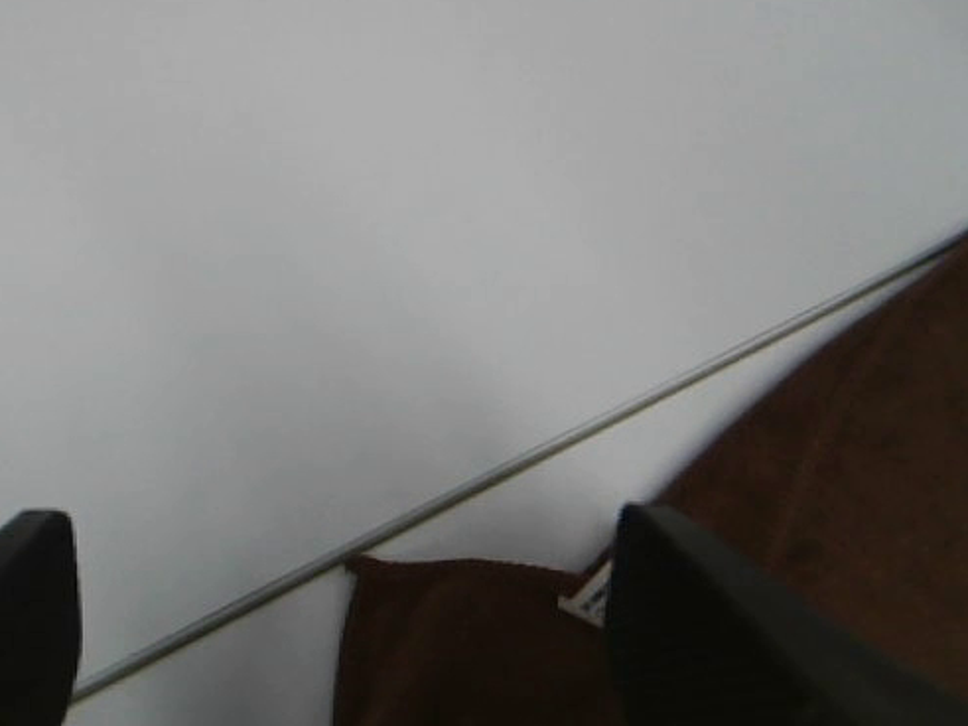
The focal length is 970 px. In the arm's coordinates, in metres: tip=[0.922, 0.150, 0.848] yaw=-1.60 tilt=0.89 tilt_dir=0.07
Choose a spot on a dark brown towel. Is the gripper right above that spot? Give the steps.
Dark brown towel: at (478, 715)
Going straight down, the gripper lands at: (387, 715)
Offset right in the picture ~ 0.020 m
Offset up in the picture ~ 0.001 m
Picture right, in the arm's axes = (cos(yaw), sin(yaw)) = (cos(-1.60), sin(-1.60)) = (-0.029, -1.000)
Picture up, in the arm's axes = (-sin(yaw), cos(yaw)) = (1.000, -0.029)
Move = offset right * picture right + offset up * picture up = 0.020 * (-0.029, -1.000) + 0.001 * (1.000, -0.029) = (0.000, -0.020) m
New position = tip + move = (0.922, 0.150) + (0.000, -0.020) = (0.922, 0.130) m
Distance to move = sqrt(0.000**2 + (-0.020)**2) = 0.02000 m
Lined up (within 0.02 m)? 0.02000 >= 0.02, so no
